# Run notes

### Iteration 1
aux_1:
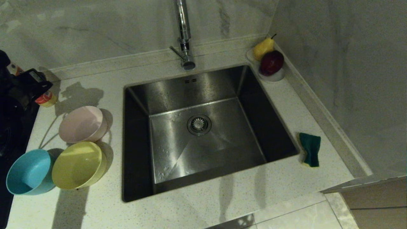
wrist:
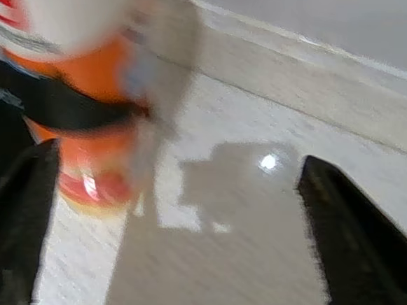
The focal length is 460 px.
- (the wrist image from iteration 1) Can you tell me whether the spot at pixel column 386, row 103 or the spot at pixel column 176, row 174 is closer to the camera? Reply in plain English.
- That's the spot at pixel column 176, row 174.
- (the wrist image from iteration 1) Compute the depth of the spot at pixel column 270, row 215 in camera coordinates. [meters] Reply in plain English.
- About 0.262 m.

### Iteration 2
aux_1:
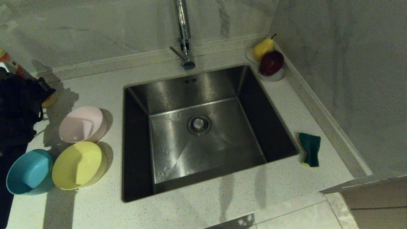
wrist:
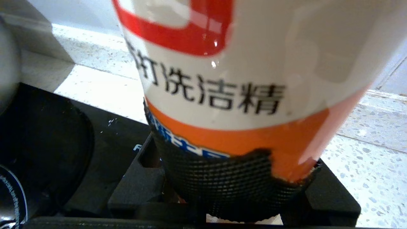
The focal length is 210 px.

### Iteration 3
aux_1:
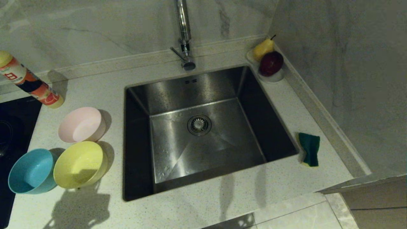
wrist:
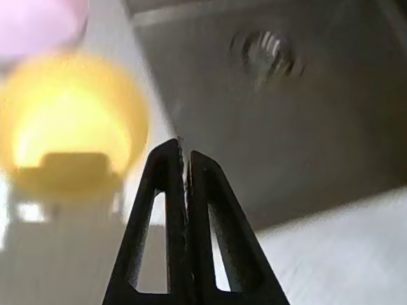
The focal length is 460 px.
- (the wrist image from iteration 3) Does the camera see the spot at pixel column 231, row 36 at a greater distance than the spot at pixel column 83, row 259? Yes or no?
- yes
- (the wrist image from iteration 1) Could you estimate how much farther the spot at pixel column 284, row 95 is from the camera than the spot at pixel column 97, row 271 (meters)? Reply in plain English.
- My estimate is 0.073 m.
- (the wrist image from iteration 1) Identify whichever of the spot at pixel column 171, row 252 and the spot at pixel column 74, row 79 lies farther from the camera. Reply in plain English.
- The spot at pixel column 171, row 252 sits farther back.
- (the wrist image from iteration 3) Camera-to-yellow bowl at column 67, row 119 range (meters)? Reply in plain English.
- Approximately 0.378 m.
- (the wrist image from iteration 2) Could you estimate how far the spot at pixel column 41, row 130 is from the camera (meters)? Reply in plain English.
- About 0.202 m.
